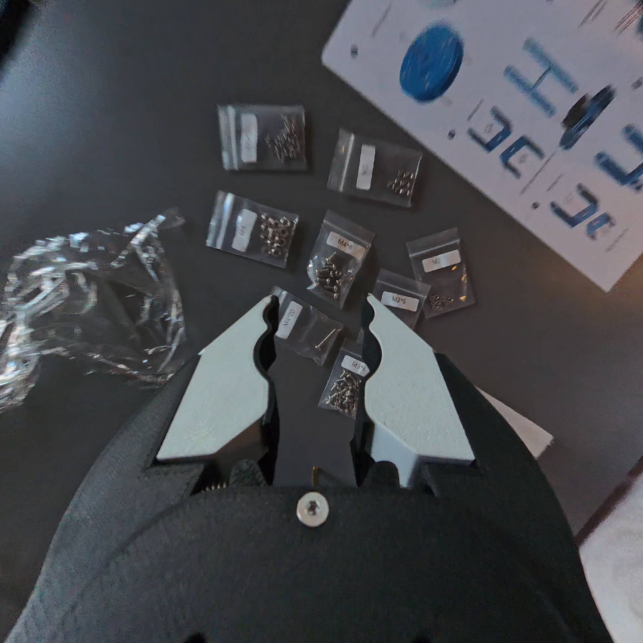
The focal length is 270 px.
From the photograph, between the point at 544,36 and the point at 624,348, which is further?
the point at 624,348

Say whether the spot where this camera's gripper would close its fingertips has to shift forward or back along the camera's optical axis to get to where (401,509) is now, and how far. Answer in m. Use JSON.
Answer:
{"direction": "back", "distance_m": 0.103}

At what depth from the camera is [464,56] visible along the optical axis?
18.9 cm

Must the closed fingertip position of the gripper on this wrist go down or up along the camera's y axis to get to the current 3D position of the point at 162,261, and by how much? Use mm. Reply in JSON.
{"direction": "up", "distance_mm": 31}

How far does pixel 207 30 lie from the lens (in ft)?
0.605

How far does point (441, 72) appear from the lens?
191 mm

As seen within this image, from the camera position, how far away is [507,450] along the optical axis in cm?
6.4

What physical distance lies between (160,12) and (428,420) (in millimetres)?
293

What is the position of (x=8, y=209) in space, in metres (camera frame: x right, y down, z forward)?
(-0.226, -0.081, 0.195)

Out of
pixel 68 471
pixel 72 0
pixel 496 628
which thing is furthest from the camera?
pixel 68 471

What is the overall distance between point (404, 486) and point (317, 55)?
25.9cm

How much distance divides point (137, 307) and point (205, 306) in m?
0.051

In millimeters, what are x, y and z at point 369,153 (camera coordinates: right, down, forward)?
(35, -124, 199)

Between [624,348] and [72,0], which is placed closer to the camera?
[72,0]

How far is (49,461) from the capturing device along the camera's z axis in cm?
21.9

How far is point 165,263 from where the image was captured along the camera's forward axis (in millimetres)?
204

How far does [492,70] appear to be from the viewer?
0.191m

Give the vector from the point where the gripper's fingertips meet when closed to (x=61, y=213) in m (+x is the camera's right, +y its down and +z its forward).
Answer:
(-0.189, -0.065, 0.044)

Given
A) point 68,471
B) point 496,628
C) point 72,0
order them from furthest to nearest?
point 68,471 → point 72,0 → point 496,628

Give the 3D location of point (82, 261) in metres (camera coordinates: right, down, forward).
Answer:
(-0.174, -0.044, 0.197)

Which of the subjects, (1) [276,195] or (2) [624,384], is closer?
(1) [276,195]

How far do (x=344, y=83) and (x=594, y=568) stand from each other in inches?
17.37

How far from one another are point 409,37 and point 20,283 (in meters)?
0.328

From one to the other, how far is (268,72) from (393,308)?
0.192 meters

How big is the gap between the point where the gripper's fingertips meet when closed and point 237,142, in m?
0.136

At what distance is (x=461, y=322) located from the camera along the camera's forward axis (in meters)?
0.220

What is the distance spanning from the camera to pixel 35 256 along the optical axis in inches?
7.68
